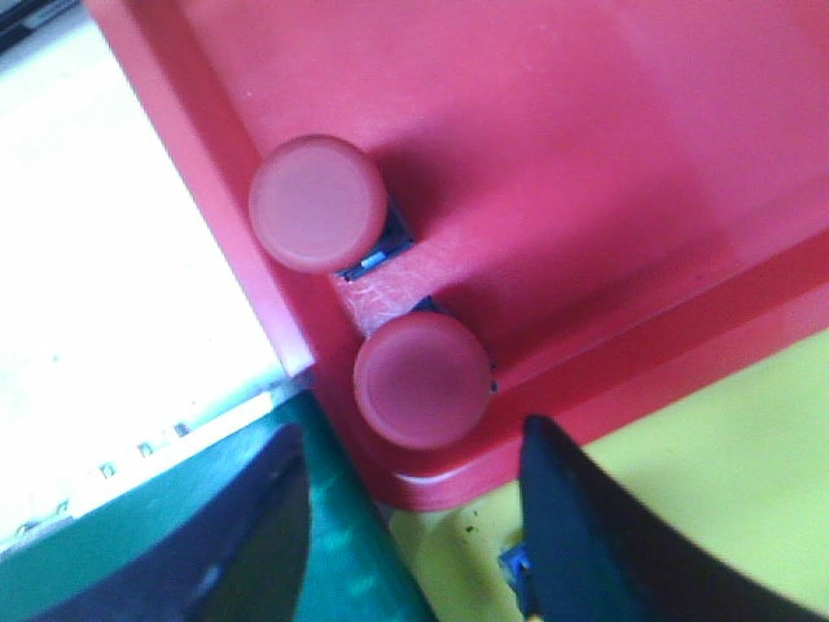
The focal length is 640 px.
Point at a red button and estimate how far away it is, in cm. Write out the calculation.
Location: (317, 191)
Edge pixels: (249, 204), (386, 204)
Size in pixels = 386 − 249 = 137 px
Physical size ≈ 3.8 cm
Depth = focal length × physical size / size in pixels = 640 × 3.8 / 137 = 17.8 cm
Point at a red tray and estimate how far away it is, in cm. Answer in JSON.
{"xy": [605, 167], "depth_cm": 24.0}
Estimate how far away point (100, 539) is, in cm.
19.1
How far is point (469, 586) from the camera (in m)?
0.249
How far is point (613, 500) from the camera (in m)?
0.085
